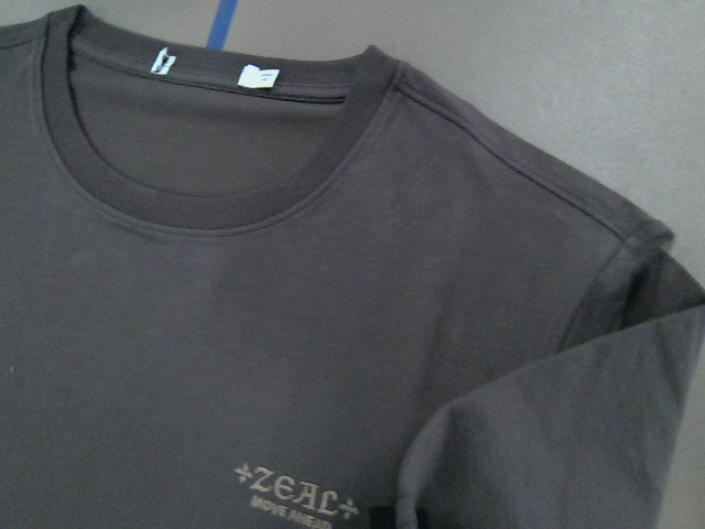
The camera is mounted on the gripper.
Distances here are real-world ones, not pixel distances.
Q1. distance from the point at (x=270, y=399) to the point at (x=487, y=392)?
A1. 99 mm

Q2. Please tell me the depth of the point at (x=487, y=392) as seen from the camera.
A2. 211 mm

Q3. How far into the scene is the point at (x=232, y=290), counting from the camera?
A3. 248 mm

